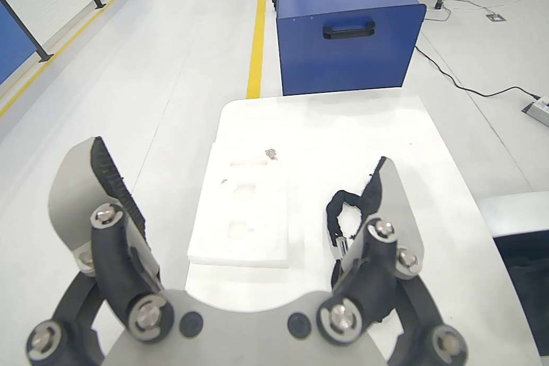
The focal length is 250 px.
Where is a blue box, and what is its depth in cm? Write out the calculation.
Location: (348, 31)
Edges: (277, 27), (423, 16)
Size in pixels = √((423 − 277)² + (27 − 16)²) = 146 px
Physical size ≈ 40.2 cm
Distance from the camera = focal length × physical size / size in pixels = 250 × 40.2 / 146 = 68.8 cm
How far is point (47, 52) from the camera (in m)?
2.921
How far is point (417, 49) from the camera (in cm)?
183.2
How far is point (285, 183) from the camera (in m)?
0.571
